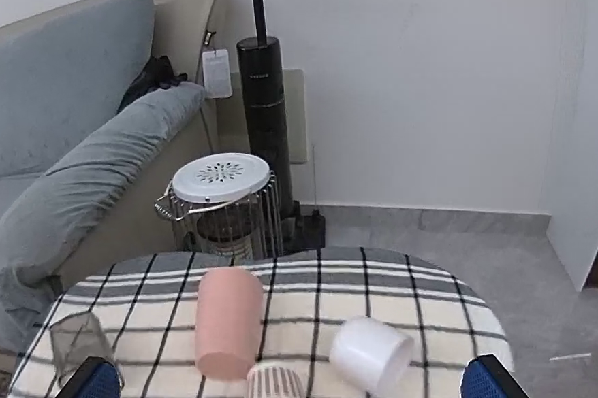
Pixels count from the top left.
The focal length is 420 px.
Which way do you tap the white cup at (369, 352), right or left in this view, to open the gap between it and the white lid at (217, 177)? right
A mislabeled point sits on the vacuum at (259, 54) although it was supposed to mark the white cup at (369, 352). Is the mistake an offset to the left or right? left
Of the pink cup at (229, 294) and the vacuum, is the pink cup at (229, 294) the one that isn't nearer the camera? no
